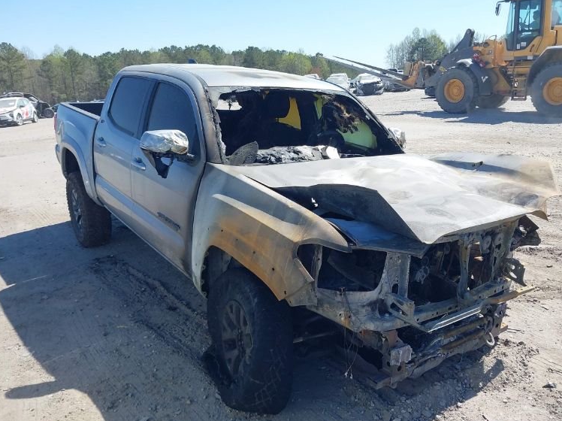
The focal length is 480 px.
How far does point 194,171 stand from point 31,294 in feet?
8.01

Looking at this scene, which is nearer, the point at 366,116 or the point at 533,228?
the point at 533,228

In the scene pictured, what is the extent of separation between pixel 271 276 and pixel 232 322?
1.89ft

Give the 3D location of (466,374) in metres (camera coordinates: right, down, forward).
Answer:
(1.26, 1.12, 3.25)

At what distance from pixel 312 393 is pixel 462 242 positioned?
1363 millimetres

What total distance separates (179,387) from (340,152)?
2383mm

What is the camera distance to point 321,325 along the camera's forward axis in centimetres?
311

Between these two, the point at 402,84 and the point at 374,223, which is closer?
the point at 374,223

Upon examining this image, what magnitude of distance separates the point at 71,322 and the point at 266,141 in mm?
2292

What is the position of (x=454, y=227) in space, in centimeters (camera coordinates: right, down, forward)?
(90, 9, 250)

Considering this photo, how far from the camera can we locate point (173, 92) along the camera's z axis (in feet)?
12.8

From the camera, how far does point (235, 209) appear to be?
2899 mm

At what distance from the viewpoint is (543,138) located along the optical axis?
11.8m

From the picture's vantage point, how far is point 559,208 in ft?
21.2

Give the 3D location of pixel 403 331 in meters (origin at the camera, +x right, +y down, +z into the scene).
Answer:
(0.75, 0.74, 2.96)

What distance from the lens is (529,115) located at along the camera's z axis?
16.5 meters

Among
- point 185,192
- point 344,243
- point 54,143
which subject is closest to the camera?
point 344,243

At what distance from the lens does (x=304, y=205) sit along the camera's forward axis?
9.67ft

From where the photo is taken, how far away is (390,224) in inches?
103

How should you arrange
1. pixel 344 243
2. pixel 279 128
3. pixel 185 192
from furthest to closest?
pixel 279 128 → pixel 185 192 → pixel 344 243

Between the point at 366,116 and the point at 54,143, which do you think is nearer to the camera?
the point at 366,116

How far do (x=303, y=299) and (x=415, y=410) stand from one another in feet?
3.66

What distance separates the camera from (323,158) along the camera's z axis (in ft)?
13.0
